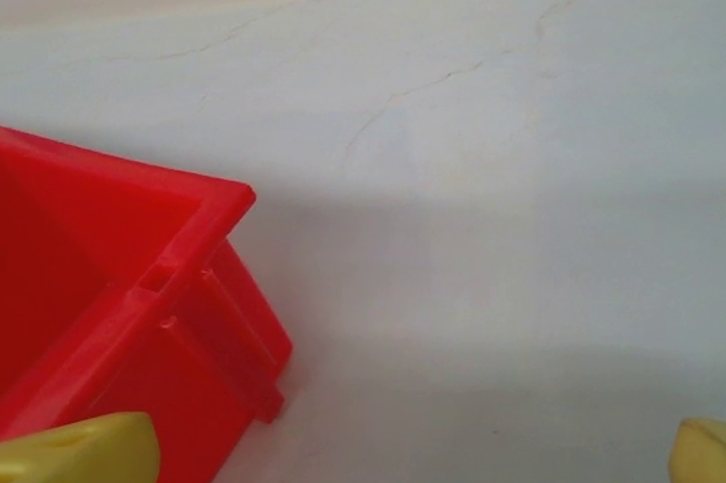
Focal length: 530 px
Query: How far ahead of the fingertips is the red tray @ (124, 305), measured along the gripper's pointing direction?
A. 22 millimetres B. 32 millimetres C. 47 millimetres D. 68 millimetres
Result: B. 32 millimetres
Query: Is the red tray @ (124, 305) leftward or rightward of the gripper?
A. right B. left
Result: B. left
